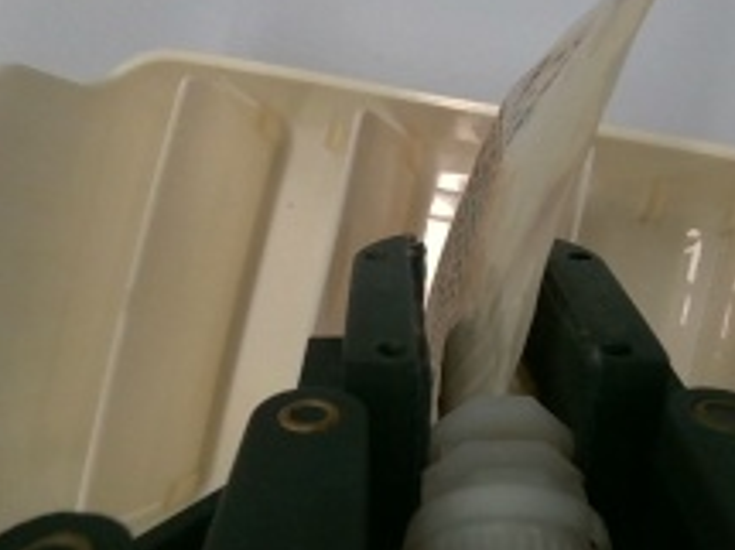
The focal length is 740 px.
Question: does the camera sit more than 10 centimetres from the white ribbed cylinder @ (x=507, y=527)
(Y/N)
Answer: N.

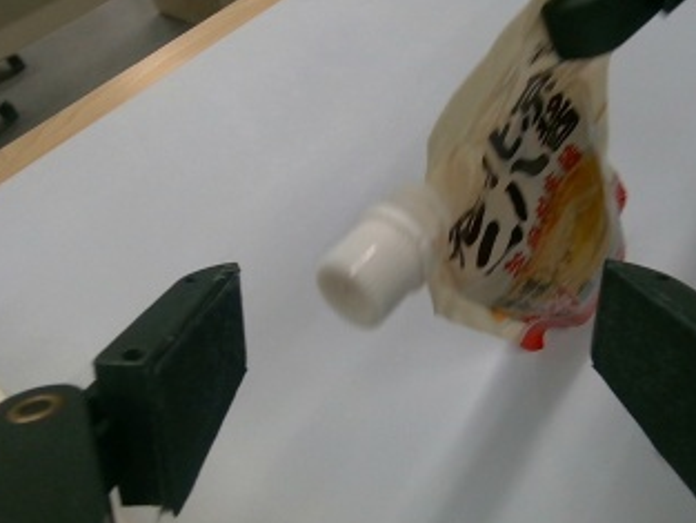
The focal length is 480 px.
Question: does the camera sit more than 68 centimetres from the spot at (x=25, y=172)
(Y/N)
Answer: N.

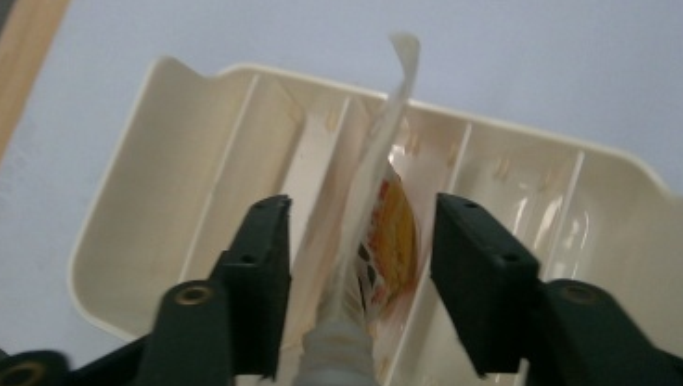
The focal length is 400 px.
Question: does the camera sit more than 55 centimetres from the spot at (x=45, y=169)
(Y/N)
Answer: N.

